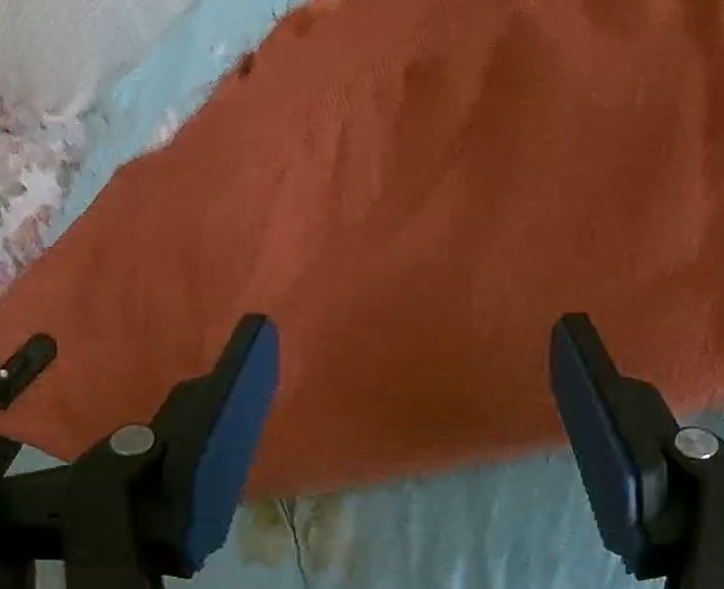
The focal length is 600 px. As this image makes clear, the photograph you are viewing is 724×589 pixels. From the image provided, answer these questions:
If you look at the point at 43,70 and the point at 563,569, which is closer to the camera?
the point at 563,569

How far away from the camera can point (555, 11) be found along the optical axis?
197 mm

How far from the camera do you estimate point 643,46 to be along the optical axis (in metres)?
0.16

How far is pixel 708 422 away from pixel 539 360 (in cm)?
5.2

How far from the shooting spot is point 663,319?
0.429ft

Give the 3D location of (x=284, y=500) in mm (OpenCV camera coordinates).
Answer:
(-33, 87, 241)

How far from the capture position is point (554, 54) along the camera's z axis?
0.19 meters

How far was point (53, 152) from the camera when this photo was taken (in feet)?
2.38

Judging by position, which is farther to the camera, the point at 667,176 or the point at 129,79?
the point at 129,79

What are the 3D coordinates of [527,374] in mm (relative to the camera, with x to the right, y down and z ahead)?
(46, 23, 163)

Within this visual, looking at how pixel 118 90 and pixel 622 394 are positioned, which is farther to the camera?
pixel 118 90

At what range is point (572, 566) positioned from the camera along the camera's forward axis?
131 mm

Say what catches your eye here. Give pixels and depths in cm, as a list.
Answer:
- orange garment [516,174]: 18.8 cm

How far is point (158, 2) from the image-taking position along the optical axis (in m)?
0.56

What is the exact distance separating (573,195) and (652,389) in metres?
0.09

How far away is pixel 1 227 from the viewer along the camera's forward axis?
27.10 inches

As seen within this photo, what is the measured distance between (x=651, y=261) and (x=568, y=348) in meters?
0.05

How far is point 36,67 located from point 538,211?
2.415 feet
